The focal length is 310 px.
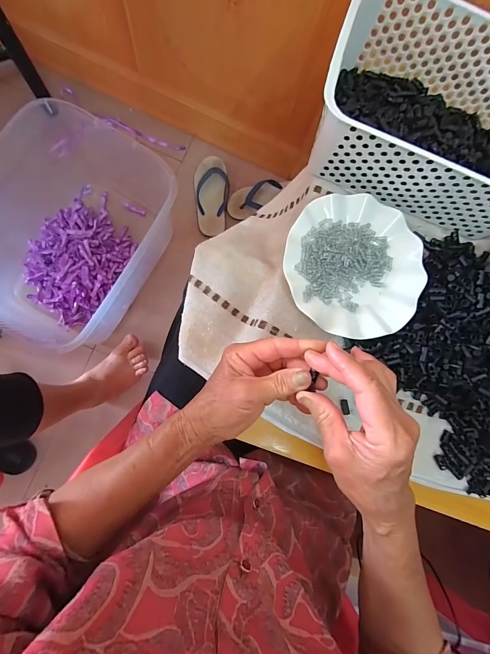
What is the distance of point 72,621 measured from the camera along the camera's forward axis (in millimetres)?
180

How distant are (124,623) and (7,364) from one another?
882mm

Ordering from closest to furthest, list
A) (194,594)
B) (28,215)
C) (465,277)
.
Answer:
(194,594) < (465,277) < (28,215)

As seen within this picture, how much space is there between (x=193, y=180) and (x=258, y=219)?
1.472 ft

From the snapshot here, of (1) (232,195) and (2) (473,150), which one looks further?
(1) (232,195)

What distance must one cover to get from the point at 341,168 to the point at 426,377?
11.19 inches

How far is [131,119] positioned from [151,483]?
1.03 meters

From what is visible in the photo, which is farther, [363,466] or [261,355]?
[261,355]

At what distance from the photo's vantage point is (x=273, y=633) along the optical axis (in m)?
0.25

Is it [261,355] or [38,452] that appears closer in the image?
[261,355]

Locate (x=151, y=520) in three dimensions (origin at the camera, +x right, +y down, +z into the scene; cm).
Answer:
(-10.0, 20.6, 33.0)

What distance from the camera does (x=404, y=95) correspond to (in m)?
0.41

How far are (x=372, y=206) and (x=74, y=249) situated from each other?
71.6cm

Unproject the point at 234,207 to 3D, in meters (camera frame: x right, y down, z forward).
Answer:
(-0.031, -0.345, 0.894)

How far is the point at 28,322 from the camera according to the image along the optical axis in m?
0.75

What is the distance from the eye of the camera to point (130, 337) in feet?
2.34

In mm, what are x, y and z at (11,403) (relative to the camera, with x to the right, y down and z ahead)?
(-359, 117, 476)

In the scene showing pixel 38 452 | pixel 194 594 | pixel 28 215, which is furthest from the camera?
pixel 28 215

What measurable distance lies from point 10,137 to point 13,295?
38.9cm

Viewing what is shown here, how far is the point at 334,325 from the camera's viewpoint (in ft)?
1.27

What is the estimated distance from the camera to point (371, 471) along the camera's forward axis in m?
0.23

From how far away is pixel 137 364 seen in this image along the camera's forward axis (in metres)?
0.75

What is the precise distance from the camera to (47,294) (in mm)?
798
